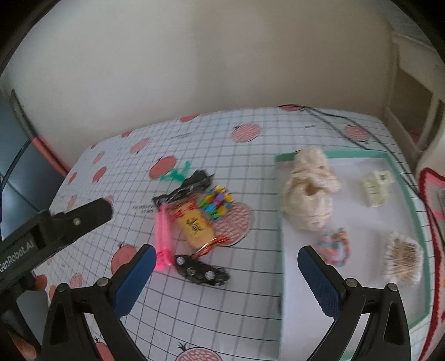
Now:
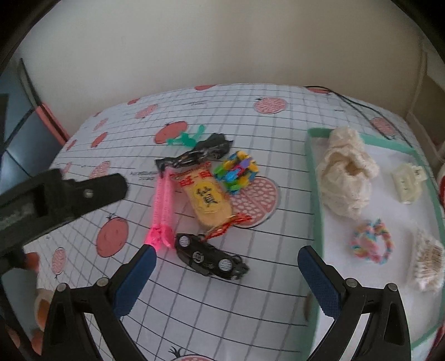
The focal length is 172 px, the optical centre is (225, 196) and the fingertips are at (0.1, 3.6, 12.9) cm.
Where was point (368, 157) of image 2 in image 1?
[326, 176]
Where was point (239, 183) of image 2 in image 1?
[218, 212]
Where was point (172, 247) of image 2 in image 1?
[172, 265]
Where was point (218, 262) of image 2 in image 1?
[205, 273]
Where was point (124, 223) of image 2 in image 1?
[132, 249]
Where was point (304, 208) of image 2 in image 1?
[272, 226]
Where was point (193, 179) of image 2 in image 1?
[183, 212]
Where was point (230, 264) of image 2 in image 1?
[213, 274]
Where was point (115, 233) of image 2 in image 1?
[126, 257]
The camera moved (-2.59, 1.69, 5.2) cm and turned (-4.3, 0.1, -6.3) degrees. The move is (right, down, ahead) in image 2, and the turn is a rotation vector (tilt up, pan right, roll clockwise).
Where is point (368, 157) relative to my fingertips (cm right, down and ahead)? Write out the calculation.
Match in image 1: (326, 176)
Lens distortion: too large to triangulate
Depth by eye ≈ 13.4 cm
Right of the camera ≈ 15.5 cm
Down from the camera ≈ -4.2 cm
From the fingertips = (right, down, depth) - fingertips = (15.5, -4.2, 13.4) - (0.1, 3.6, 12.9) = (15.4, -7.8, 0.5) cm
Between the fingers? no
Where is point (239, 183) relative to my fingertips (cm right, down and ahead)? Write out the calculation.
Match in image 1: (218, 212)
Lens distortion: small
Corrected for the turn = (218, 212) rotated by (4.3, -0.1, 6.3) degrees = (217, 198)
Shift in x = 217 - 239 = -22 px
Pixels from centre = 217 - 225 = -8 px
Depth = (focal length × move right - pixels from centre × move ahead) / shift = (172 × (-2.59) - (-8) × 5.2) / (-22) = (-445.48 - (-41.6)) / (-22) = -403.88 / (-22) = 18.4 cm
Right of the camera = (x - centre x) × depth / focal length = (239 - 225) × 18.4 / 172 = 1.5 cm
Down from the camera = (y - centre y) × depth / focal length = (183 - 196) × 18.4 / 172 = -1.4 cm
From the fingertips = (right, down, depth) - fingertips = (1.5, -1.4, 18.4) - (0.1, 3.6, 12.9) = (1.4, -5.0, 5.5) cm
Between the fingers? no
